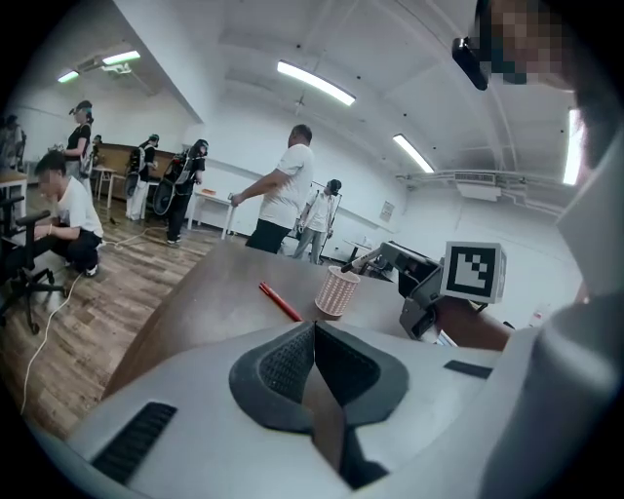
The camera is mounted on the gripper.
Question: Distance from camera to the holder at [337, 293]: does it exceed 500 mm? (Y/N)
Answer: N

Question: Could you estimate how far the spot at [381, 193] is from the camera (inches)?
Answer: The spot at [381, 193] sits about 150.7 in away.

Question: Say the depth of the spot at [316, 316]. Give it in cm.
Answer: Maybe 31.3 cm.

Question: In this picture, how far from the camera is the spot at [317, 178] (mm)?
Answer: 3229 mm, roughly.

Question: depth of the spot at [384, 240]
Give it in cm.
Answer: The spot at [384, 240] sits about 439.2 cm away.

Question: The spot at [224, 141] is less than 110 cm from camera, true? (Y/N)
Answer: N

